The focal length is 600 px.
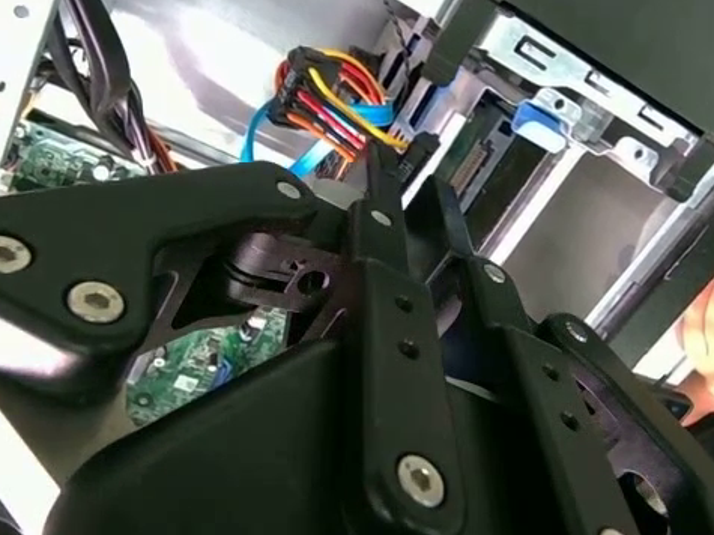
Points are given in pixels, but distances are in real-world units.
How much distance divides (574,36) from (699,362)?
37.6 cm

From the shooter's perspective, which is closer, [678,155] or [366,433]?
[366,433]

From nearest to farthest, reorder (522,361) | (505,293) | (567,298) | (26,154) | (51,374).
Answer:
(51,374) < (522,361) < (505,293) < (567,298) < (26,154)

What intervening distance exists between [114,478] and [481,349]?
0.229ft

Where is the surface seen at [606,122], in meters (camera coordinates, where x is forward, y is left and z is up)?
(0.189, -0.081, 0.047)

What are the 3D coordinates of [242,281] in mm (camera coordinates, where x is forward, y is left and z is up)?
(116, 22, -3)

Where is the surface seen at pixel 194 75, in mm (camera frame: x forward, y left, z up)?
(309, 86, 101)

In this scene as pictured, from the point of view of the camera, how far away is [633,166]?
194 millimetres

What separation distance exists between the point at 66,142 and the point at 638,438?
0.30 metres

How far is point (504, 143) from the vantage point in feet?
0.62

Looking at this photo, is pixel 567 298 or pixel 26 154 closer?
pixel 567 298

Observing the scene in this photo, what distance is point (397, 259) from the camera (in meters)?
0.11

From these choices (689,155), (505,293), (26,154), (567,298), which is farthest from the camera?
(26,154)

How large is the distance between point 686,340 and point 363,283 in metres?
0.43

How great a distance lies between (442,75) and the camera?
157 millimetres

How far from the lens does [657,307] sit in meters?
0.21

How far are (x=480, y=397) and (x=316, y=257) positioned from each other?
0.04 metres

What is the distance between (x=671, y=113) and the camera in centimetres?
17.2

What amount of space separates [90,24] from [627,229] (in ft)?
0.67

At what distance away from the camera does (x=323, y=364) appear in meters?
0.09

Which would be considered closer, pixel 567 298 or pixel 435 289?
pixel 435 289

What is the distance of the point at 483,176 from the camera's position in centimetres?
19.4

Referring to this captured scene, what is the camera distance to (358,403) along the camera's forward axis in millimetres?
76
